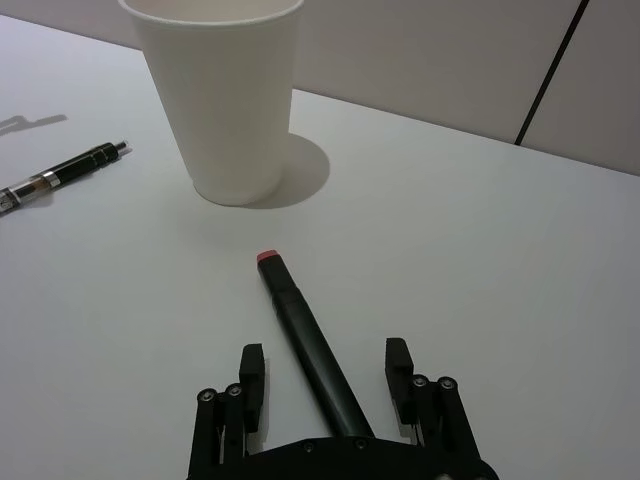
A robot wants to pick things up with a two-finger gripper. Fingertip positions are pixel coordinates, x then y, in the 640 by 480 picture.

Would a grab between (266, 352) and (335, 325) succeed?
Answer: Yes

